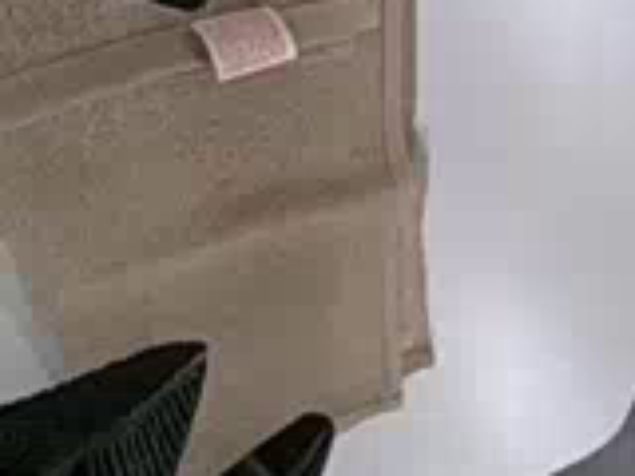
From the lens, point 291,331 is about 451 mm away.
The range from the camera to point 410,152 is 398 mm.
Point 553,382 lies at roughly 643 mm from the camera.
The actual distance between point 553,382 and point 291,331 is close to 278 mm.
